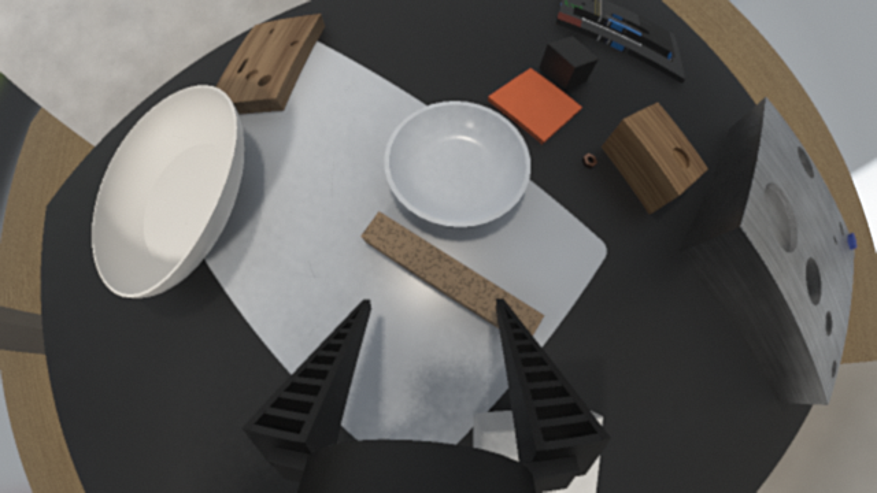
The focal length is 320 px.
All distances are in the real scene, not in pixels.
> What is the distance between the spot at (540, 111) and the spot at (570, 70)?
Roughly 45 mm
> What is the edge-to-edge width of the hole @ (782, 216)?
Roughly 55 mm
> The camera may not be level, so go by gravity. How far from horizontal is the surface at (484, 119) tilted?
Roughly 52 degrees
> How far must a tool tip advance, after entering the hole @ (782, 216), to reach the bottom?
Roughly 8 mm
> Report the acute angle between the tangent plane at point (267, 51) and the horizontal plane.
Roughly 0 degrees
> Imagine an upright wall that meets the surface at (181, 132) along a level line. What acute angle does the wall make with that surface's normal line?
Roughly 43 degrees
